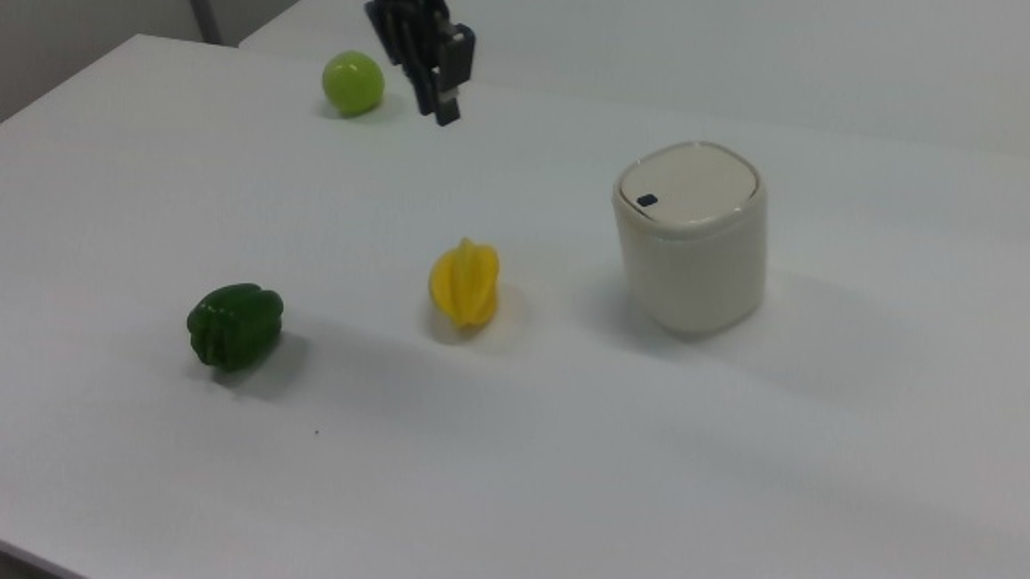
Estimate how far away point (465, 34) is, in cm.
85.1
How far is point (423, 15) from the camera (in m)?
0.855
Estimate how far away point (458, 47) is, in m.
0.851
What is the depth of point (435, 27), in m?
0.858
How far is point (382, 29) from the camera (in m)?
0.929
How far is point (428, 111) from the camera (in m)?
0.950
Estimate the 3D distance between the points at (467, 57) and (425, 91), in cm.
8.7
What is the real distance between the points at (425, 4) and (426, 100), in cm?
11.9
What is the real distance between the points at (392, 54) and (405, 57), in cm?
2.4
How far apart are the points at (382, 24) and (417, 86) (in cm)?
6.1
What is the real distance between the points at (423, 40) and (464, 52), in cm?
3.9
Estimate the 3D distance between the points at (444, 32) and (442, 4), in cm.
2.3
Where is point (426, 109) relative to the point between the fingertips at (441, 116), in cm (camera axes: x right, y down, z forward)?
-1.3, -0.6, 0.5
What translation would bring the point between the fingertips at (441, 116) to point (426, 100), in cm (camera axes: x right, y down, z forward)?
-1.3, -1.4, 0.1
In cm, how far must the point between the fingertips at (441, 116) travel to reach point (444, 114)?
2.5
